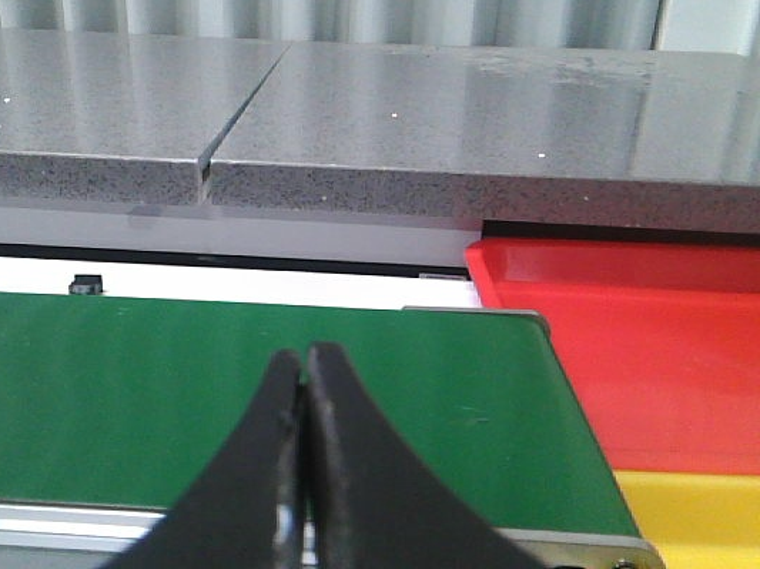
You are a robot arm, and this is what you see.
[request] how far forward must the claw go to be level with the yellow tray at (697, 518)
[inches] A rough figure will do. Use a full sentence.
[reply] Along the gripper's pointing direction, the yellow tray at (697, 518) lies ahead of the fingertips by 6 in.
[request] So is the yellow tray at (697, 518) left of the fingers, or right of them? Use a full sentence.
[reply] To bring the tool in line with the yellow tray at (697, 518), nudge it right.
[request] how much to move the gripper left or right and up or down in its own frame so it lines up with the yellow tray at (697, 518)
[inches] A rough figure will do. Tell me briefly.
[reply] You'd move 7 in right and 7 in down.
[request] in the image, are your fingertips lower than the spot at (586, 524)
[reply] No.
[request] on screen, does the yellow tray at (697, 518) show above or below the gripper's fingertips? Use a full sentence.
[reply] The yellow tray at (697, 518) appears below the gripper's fingertips in the shot.
